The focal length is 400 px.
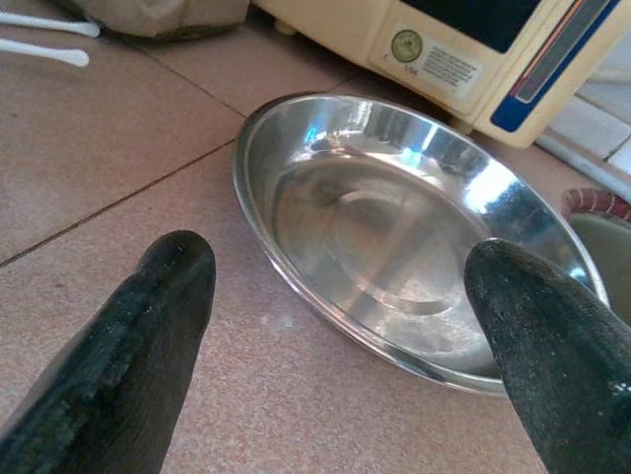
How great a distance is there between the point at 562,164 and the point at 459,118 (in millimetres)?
131

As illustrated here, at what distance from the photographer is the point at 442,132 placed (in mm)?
217

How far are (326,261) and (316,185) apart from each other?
0.158ft

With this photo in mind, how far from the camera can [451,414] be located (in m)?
0.142

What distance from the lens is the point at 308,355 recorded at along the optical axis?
0.137m

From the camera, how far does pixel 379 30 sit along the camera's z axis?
0.253 m

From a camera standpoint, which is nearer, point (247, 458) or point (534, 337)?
point (534, 337)

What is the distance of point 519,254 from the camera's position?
3.34 inches

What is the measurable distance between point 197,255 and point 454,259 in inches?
5.90

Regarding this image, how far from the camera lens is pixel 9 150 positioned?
15.2 centimetres

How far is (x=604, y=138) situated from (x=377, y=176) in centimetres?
29.2

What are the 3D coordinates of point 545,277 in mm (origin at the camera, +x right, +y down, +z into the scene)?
(44, 8, 76)

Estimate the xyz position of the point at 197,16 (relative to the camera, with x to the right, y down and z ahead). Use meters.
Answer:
(-0.073, -0.131, 0.233)

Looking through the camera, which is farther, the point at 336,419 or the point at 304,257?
the point at 304,257

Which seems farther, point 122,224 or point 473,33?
point 473,33

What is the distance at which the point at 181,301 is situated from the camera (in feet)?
0.247

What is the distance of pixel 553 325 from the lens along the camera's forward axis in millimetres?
68

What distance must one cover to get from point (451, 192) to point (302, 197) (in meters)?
0.090

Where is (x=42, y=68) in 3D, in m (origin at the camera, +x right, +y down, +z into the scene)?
(-0.134, -0.081, 0.189)

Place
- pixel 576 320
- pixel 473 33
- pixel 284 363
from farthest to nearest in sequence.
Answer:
pixel 473 33 > pixel 284 363 > pixel 576 320

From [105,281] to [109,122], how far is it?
8.9 cm

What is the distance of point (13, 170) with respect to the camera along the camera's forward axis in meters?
0.146

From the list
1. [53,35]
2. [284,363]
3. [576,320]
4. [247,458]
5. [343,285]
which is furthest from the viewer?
[53,35]
